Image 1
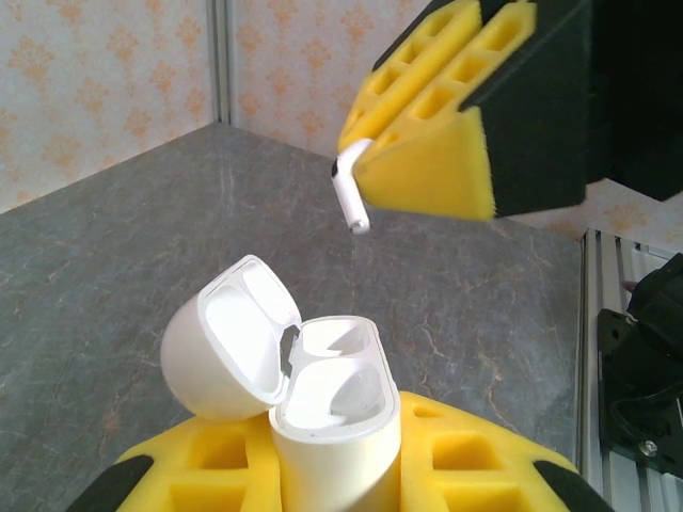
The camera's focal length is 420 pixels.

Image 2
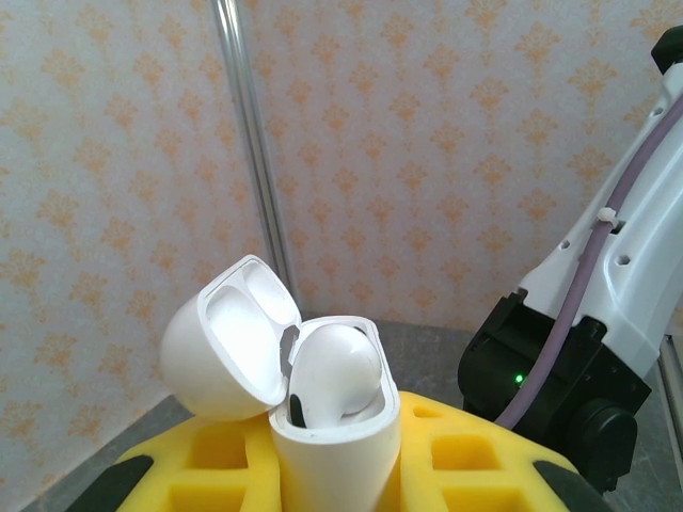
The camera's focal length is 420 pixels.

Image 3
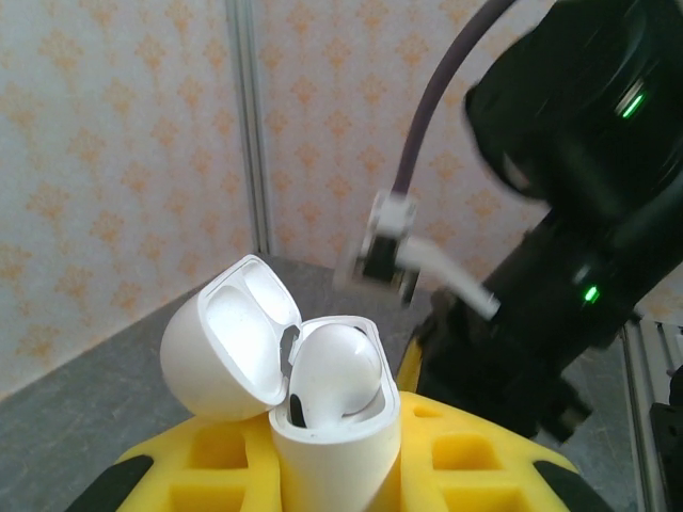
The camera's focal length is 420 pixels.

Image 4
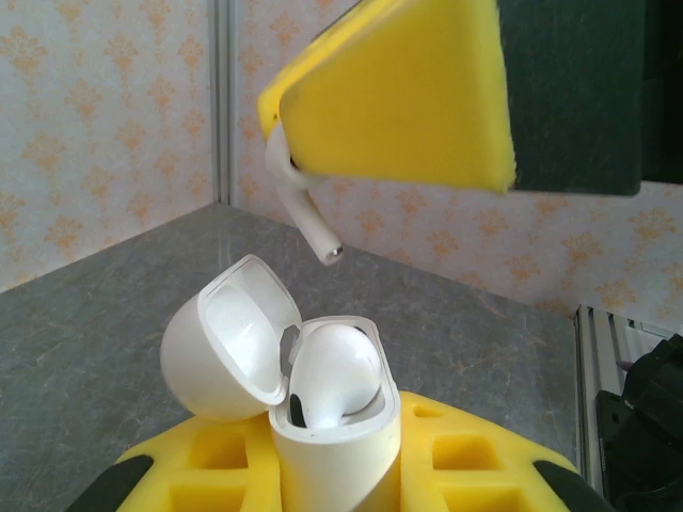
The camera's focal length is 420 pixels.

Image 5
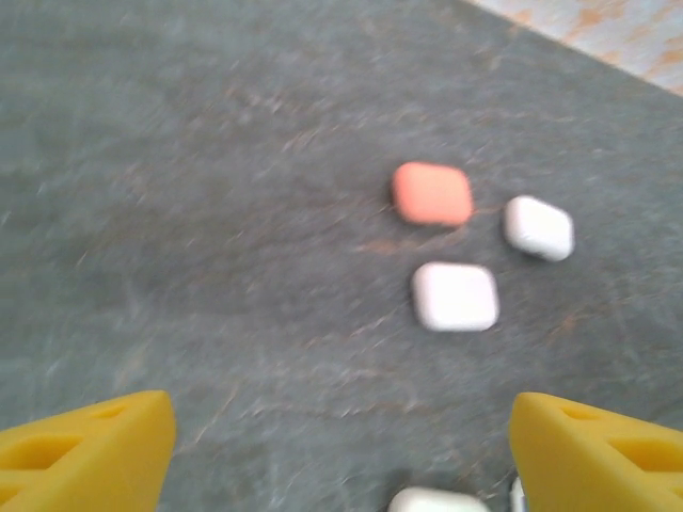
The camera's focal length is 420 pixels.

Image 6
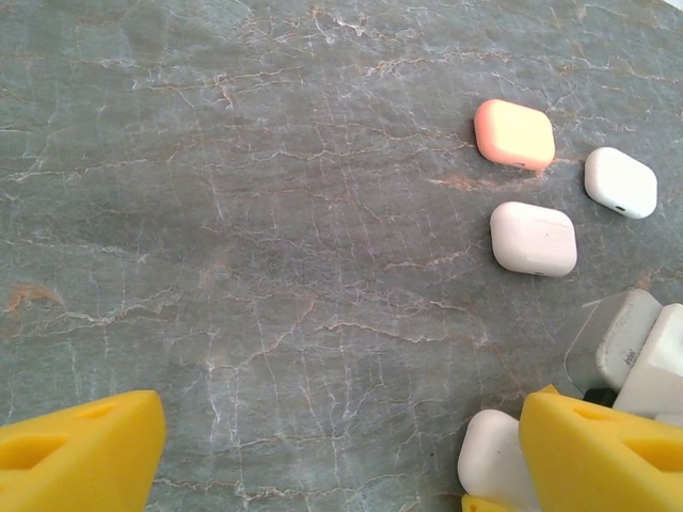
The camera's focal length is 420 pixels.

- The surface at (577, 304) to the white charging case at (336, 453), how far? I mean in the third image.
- That's roughly 16.1 cm.
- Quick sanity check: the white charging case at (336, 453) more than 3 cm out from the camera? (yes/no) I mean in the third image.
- yes
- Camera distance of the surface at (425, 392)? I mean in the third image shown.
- It's about 18.9 cm away.
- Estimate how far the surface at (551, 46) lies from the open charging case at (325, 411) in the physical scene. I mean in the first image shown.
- Close to 9.3 cm.
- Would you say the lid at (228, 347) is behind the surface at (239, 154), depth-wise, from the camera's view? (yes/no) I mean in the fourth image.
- no
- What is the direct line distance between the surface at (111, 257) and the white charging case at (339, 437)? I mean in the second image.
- Roughly 69.5 cm.
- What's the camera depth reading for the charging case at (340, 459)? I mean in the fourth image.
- Depth: 5.8 cm.
